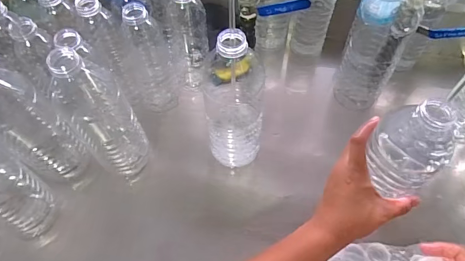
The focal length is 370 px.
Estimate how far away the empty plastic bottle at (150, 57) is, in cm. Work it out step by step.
Edges: (142, 4), (158, 112)
Real size ≈ 16.9 cm
Size in the image = √((158 - 142)² + (112 - 4)²) = 109 px
Depth = focal length × real size / size in the image = 370 × 16.9 / 109 = 57.4 cm
